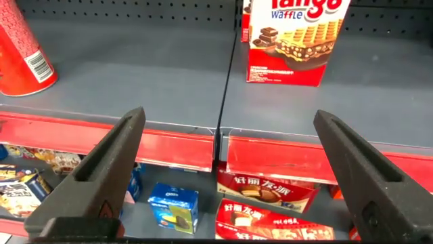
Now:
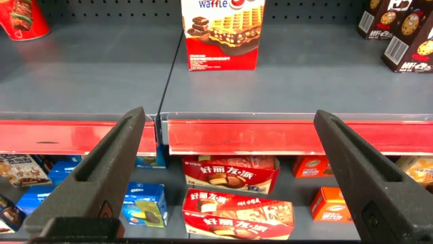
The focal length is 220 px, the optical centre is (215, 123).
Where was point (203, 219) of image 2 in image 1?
[236, 232]
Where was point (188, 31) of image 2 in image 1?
[254, 42]
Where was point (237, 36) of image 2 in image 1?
[306, 50]
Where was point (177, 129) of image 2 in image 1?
[238, 147]
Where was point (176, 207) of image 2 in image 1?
[205, 214]
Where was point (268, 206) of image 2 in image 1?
[307, 229]
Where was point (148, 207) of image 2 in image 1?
[181, 212]
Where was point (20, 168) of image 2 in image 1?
[63, 157]
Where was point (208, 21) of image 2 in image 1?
[277, 32]
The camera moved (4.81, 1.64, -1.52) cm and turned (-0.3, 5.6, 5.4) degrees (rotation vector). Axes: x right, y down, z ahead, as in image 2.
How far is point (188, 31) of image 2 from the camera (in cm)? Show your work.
Match in image 1: (254, 42)
Lens distortion: small
Corrected for the turn = (254, 42) rotated by (0.3, -5.6, -5.4) degrees = (224, 39)
Disparity in x = 224 − 188 = 36 px
Pixels from centre = 224 − 215 = 9 px
Depth = (focal length × move right − pixels from centre × move ahead) ÷ disparity = (220 × 4.81 − 9 × (-1.52)) ÷ 36 = (1058.2 − (-13.68)) ÷ 36 = 1071.88 ÷ 36 = 29.8 cm
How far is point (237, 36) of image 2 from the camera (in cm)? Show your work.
Match in image 1: (306, 50)
Lens distortion: small
Corrected for the turn = (306, 50) rotated by (0.3, -5.6, -5.4) degrees = (275, 44)
Disparity in x = 275 − 237 = 38 px
Pixels from centre = 275 − 215 = 60 px
Depth = (focal length × move right − pixels from centre × move ahead) ÷ disparity = (220 × 4.81 − 60 × (-1.52)) ÷ 38 = (1058.2 − (-91.2)) ÷ 38 = 1149.4 ÷ 38 = 30.2 cm
